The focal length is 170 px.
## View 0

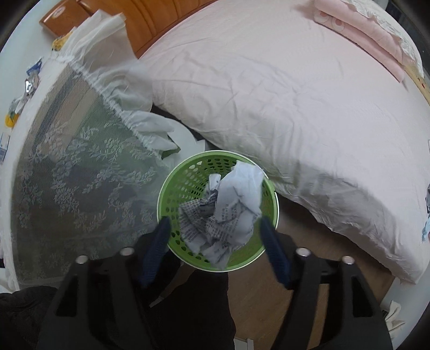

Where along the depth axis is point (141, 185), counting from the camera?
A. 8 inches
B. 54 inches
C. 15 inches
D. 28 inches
C.
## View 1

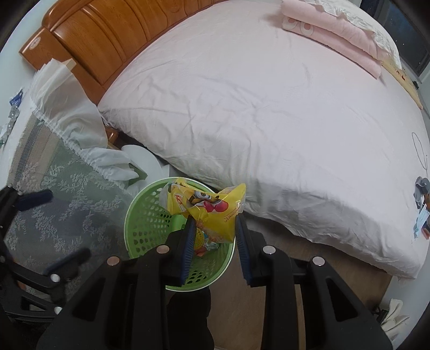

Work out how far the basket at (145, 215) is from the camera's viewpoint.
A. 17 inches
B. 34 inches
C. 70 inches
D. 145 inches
A.
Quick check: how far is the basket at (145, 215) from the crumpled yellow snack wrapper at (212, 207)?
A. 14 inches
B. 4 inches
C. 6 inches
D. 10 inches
A.
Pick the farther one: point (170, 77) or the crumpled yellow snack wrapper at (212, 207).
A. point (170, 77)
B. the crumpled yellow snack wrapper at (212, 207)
A.
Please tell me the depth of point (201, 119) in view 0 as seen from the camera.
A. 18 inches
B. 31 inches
A.
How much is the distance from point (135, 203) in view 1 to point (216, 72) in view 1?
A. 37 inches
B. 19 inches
B.
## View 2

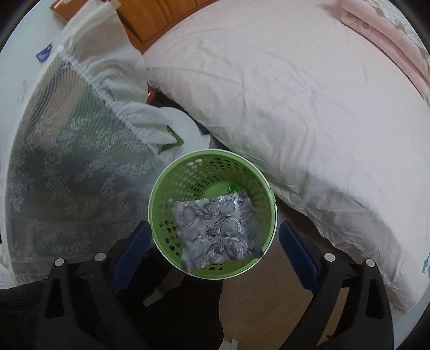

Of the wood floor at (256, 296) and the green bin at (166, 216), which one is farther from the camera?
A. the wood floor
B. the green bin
A.
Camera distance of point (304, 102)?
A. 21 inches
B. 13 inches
B.
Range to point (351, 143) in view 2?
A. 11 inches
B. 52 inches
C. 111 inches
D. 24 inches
A.
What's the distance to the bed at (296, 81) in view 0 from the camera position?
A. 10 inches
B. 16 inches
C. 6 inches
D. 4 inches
B.
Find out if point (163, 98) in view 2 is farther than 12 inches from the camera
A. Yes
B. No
A.
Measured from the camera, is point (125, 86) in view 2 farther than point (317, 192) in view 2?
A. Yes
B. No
B.
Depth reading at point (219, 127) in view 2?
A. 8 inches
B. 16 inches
B.
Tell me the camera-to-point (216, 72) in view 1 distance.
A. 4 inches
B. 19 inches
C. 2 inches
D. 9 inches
B.
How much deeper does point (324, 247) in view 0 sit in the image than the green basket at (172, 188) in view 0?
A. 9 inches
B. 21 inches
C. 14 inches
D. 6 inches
C.
